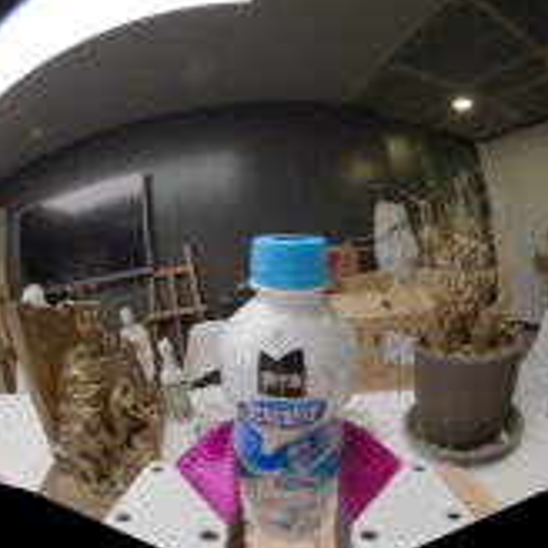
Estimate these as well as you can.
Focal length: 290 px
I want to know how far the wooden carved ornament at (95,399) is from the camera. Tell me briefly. That's 0.48 m.
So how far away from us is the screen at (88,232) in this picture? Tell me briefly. About 2.10 m.
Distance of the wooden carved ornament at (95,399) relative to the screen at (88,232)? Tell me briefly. 2.11 m or so.
